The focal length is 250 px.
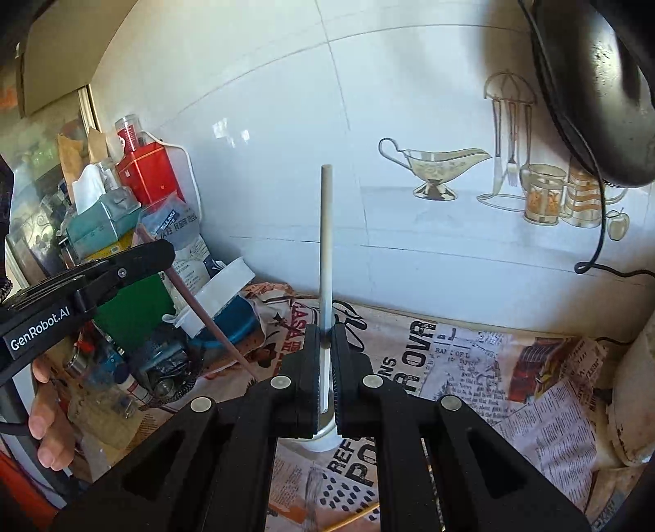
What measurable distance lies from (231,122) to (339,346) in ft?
1.29

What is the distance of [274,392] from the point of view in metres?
0.07

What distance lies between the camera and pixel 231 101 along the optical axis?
0.31 m

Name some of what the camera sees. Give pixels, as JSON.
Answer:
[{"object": "white chopstick", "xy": [326, 254]}]

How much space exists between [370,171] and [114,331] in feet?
1.85

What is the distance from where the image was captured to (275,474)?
27.6 cm

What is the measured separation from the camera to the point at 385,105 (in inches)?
9.33

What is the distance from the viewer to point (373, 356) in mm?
414

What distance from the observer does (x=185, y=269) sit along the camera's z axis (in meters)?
0.41

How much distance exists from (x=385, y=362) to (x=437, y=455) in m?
0.37

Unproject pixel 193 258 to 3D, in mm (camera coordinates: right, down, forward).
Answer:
(-248, -23, 452)

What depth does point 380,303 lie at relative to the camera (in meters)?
0.44

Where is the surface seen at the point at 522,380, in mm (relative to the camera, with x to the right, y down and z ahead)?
(330, 180, 285)

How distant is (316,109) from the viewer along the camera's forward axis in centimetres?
27.6

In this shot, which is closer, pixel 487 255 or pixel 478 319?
pixel 487 255

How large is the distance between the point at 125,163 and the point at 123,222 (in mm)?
144

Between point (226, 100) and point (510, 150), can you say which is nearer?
point (510, 150)

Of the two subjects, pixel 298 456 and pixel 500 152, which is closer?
pixel 500 152
